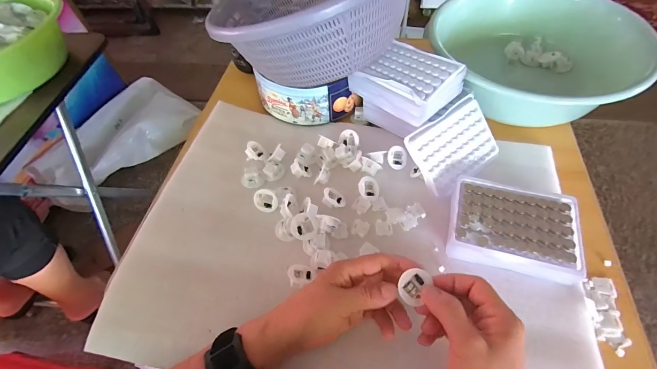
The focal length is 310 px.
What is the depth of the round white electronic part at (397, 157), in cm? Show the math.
Endpoints: (397, 145), (397, 170)
Actual span ≈ 3.4 cm
Apparent span = 170 - 145 = 25 px
Depth = focal length · actual span / apparent span = 310 · 3.4 / 25 = 42.2 cm
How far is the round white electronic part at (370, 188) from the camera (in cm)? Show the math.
Endpoints: (368, 176), (368, 199)
Actual span ≈ 3.1 cm
Apparent span = 199 - 176 = 23 px
Depth = focal length · actual span / apparent span = 310 · 3.1 / 23 = 41.8 cm
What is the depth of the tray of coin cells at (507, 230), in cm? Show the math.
Endpoints: (450, 217), (582, 243)
Actual span ≈ 15.0 cm
Apparent span = √((582 - 450)² + (243 - 217)²) = 135 px
Depth = focal length · actual span / apparent span = 310 · 15.0 / 135 = 34.4 cm
